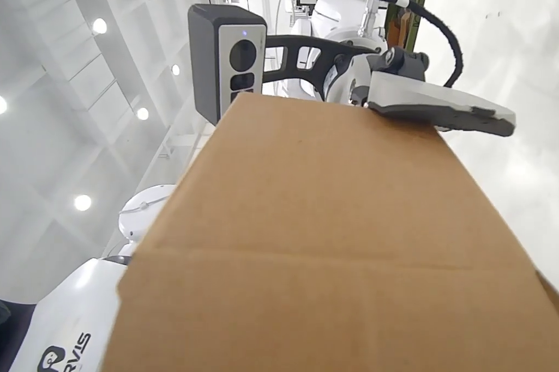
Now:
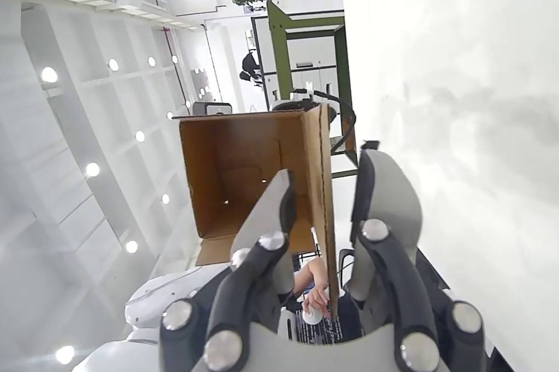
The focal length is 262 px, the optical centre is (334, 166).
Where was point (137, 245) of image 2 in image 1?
[148, 113]
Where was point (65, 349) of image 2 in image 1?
[83, 198]
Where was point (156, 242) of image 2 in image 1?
[166, 112]
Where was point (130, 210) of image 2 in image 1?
[140, 76]
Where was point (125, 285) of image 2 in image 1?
[137, 150]
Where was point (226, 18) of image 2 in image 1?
out of view
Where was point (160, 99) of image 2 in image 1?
out of view
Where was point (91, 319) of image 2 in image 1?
[106, 176]
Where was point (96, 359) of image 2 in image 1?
[83, 281]
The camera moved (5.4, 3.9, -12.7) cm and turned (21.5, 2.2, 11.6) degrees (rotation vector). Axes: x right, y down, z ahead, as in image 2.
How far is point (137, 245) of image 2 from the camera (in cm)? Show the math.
In image 1: (148, 113)
Lens distortion: too large to triangulate
Estimated depth: about 441.9 cm
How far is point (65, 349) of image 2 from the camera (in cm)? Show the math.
In image 1: (83, 198)
Lens distortion: too large to triangulate
Estimated depth: about 301.3 cm
